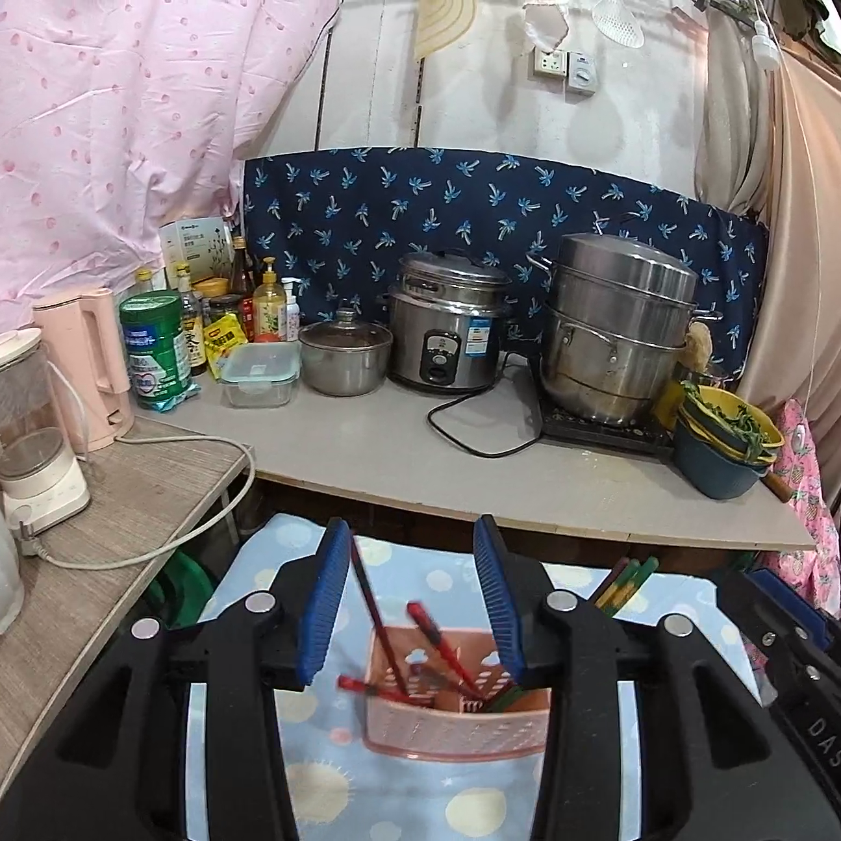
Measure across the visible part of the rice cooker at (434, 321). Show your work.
Physical size ≈ 22.6 cm
Opposite edges: (390, 318), (504, 326)
Apparent size = √((504 − 390)² + (326 − 318)²) = 114 px
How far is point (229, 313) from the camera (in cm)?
80.5
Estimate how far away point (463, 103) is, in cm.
80.7
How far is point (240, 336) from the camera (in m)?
0.828
